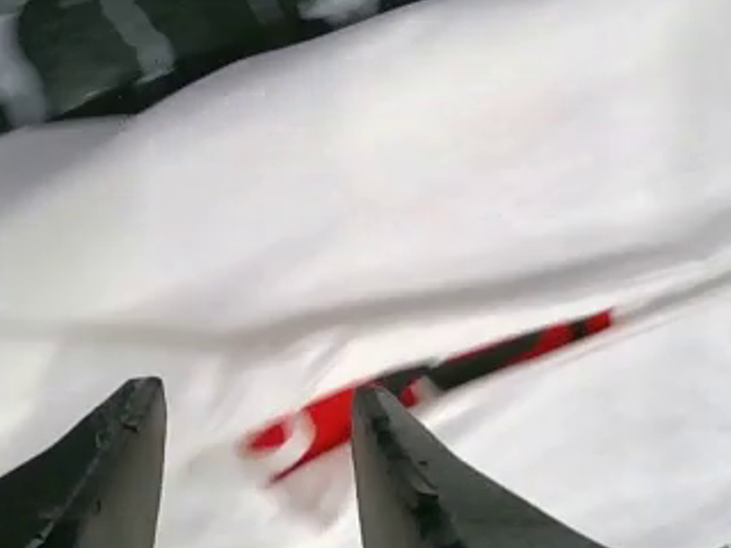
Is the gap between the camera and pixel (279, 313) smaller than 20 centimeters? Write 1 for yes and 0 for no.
0

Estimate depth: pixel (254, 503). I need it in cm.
25.9 centimeters

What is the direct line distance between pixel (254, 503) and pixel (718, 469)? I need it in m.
0.207 meters

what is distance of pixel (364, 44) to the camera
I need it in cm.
24.4 centimeters

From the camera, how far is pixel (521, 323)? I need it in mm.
297 millimeters

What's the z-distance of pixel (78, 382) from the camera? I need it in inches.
9.0 inches

